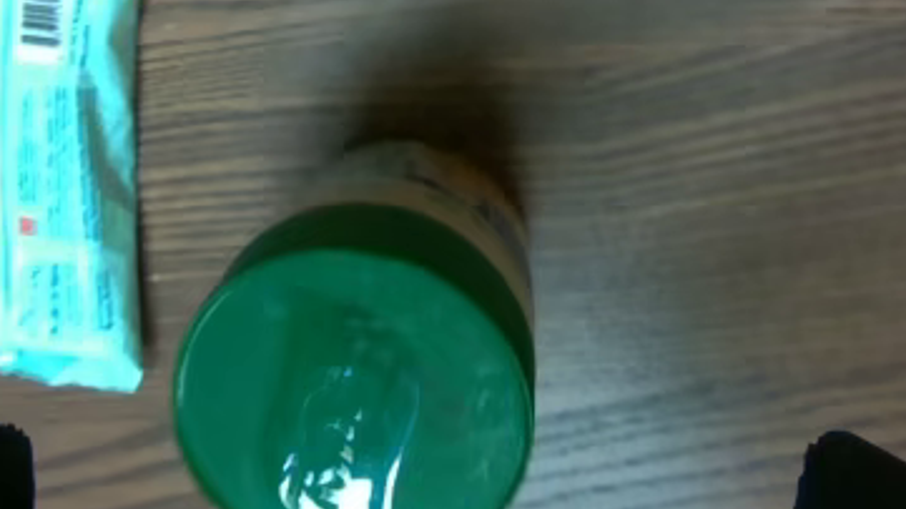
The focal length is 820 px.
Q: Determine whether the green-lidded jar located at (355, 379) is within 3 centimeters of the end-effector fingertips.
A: Nope.
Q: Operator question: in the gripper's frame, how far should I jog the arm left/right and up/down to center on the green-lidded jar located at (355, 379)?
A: Left: 1.1 centimeters, down: 2.0 centimeters.
